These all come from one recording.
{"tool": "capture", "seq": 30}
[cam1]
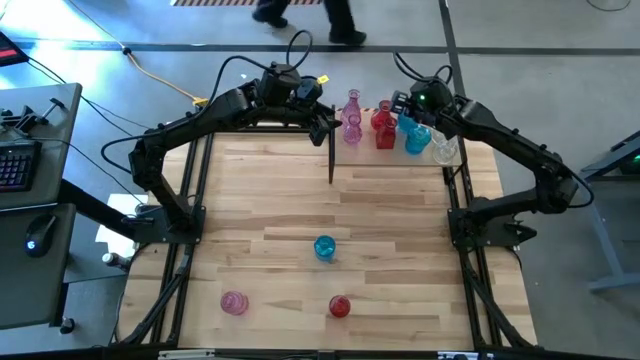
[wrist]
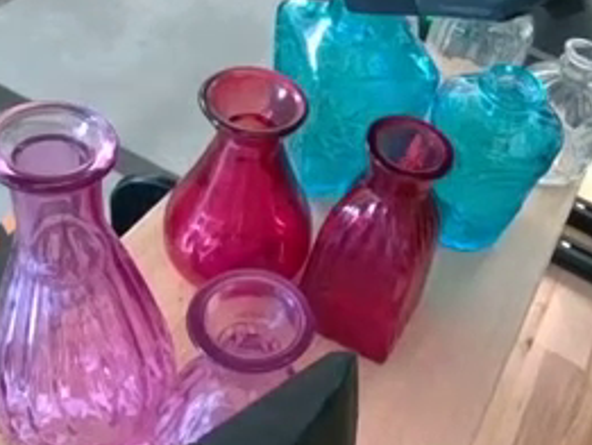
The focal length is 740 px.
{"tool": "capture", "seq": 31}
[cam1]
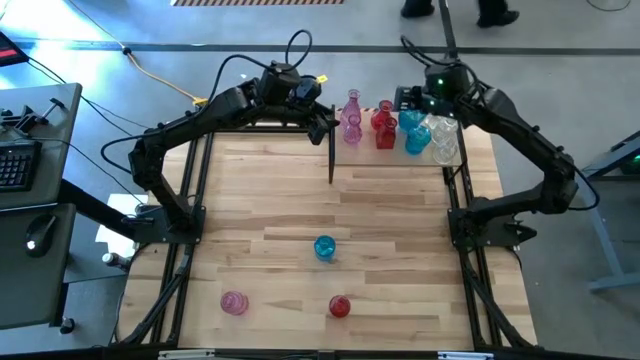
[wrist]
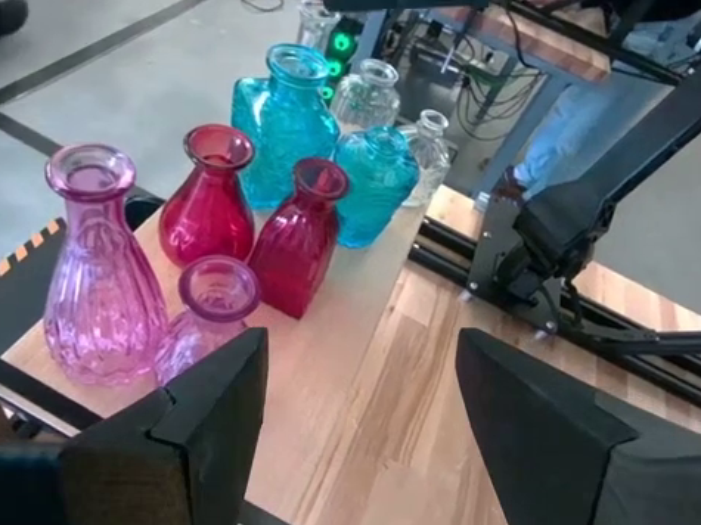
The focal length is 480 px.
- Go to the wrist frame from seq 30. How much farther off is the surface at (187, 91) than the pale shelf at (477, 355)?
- That's about 1.707 m.
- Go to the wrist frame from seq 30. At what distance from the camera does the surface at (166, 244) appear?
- I'd say 0.356 m.
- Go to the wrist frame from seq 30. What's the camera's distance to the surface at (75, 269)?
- I'd estimate 0.245 m.
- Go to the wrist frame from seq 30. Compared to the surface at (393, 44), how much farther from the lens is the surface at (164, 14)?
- Around 1.937 m, I think.
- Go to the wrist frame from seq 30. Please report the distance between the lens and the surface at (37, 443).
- Looks like 0.284 m.
